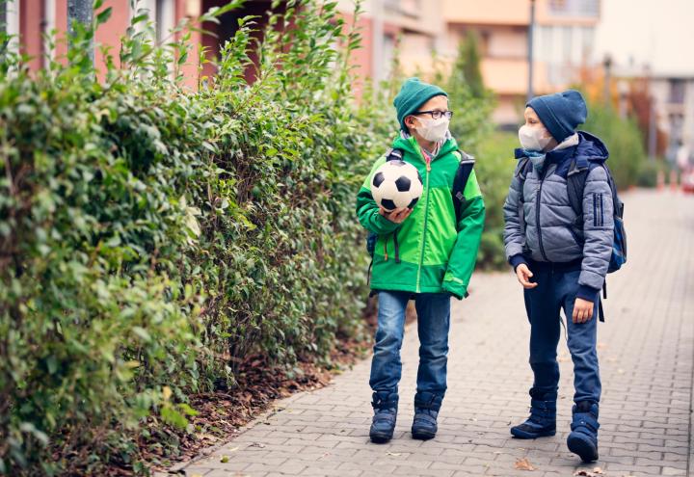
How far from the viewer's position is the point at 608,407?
45.4 feet

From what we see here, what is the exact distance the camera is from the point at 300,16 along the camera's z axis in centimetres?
1460

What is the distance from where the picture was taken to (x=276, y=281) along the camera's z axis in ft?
42.8

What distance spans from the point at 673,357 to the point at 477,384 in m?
2.92

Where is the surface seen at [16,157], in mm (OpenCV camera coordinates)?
(-1163, -285, 7711)

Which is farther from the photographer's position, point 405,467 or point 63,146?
point 405,467

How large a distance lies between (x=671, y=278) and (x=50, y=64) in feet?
69.4

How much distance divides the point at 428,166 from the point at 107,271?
323cm

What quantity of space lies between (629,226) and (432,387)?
3584 centimetres

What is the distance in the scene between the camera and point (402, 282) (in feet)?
38.3

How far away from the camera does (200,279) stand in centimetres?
1098

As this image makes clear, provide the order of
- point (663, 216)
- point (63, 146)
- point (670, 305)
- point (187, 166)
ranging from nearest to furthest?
point (63, 146) < point (187, 166) < point (670, 305) < point (663, 216)

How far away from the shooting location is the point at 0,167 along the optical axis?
7742 mm

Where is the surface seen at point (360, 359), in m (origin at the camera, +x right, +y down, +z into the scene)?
(0.10, 0.93, 16.81)

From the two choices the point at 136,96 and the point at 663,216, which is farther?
the point at 663,216

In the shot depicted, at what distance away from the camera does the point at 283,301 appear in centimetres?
1355

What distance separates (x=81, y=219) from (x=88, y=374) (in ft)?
2.45

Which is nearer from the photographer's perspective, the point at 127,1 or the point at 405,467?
the point at 405,467

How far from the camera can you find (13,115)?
7648 millimetres

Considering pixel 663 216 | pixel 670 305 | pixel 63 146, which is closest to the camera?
pixel 63 146

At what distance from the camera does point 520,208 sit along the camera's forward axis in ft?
38.8

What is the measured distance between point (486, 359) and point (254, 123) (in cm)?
568

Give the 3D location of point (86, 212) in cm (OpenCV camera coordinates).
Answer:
(-106, -11, 887)
